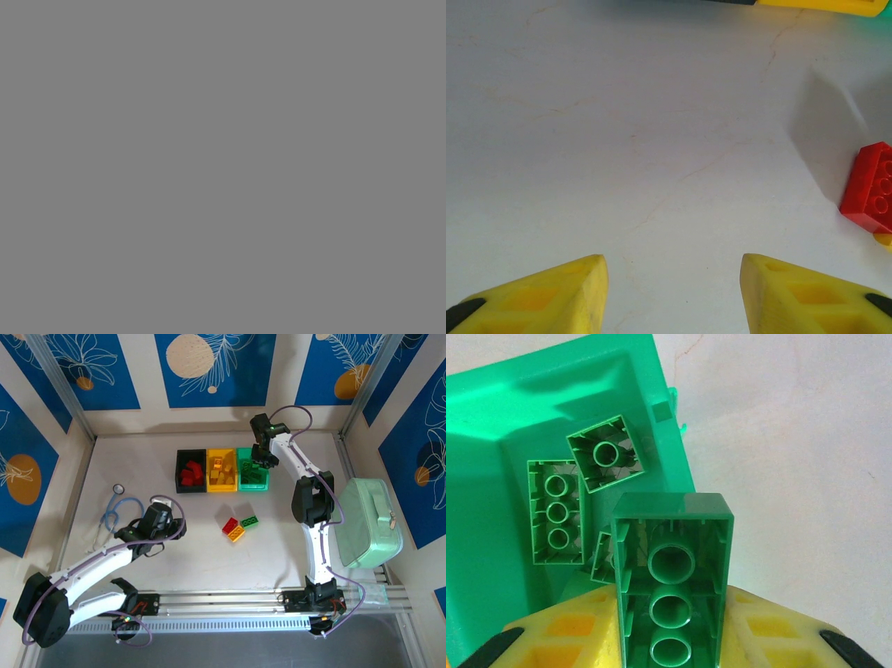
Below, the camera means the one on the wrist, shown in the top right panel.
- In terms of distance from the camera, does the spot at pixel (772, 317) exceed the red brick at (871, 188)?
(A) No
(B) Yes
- (A)
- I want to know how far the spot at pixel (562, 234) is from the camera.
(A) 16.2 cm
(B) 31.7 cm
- (A)
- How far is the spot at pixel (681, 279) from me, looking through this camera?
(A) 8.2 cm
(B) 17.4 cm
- (B)
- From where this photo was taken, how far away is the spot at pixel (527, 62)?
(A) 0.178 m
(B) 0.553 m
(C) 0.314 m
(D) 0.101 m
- (A)
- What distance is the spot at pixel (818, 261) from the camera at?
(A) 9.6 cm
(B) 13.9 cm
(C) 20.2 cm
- (C)
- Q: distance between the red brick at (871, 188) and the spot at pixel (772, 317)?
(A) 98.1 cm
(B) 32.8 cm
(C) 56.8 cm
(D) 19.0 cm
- (D)
